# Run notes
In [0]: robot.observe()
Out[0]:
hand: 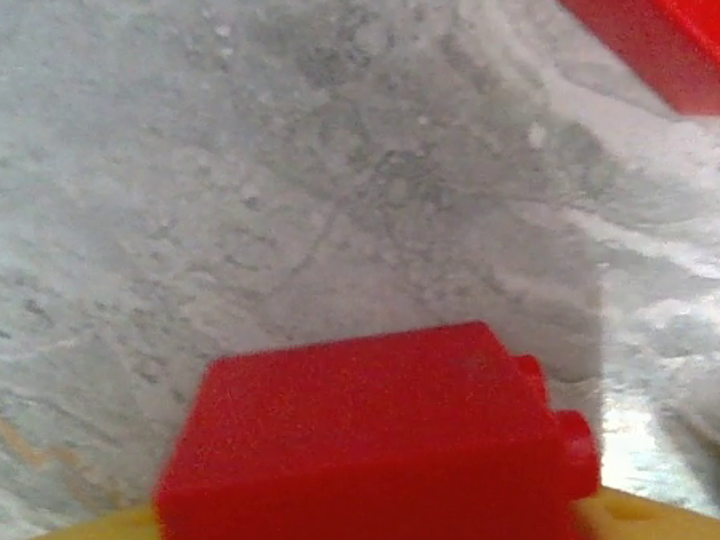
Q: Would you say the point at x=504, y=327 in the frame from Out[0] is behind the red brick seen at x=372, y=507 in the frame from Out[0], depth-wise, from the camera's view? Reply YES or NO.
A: YES
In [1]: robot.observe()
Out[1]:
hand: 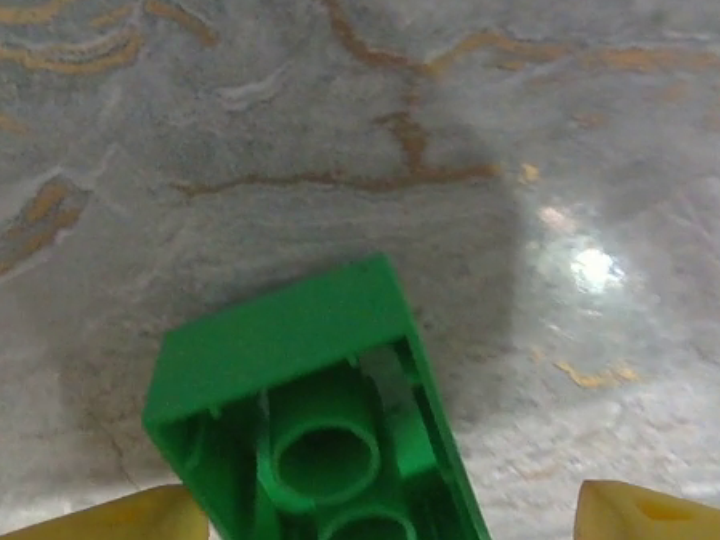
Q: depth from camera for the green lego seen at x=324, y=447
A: About 0.081 meters
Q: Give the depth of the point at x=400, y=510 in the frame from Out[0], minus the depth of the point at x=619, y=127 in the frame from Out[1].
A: -0.026 meters
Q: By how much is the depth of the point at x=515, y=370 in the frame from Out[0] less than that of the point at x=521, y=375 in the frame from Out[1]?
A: 0.030 meters
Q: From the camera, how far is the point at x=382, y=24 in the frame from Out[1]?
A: About 0.076 meters
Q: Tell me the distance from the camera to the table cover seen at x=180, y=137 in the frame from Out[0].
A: About 0.079 meters
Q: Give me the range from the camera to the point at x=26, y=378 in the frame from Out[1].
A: About 0.090 meters
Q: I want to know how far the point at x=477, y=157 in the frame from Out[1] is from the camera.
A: About 0.085 meters
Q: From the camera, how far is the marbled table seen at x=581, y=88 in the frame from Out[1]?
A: About 0.082 meters
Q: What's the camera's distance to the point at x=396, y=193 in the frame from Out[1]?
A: About 0.085 meters
